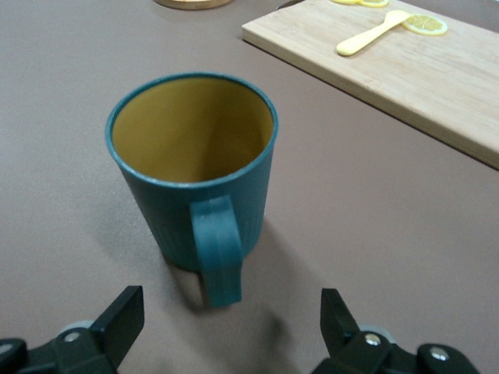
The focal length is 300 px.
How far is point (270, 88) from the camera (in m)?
0.326
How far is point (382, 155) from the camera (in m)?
0.269
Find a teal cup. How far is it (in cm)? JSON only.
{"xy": [191, 135], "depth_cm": 20.2}
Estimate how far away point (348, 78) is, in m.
0.318
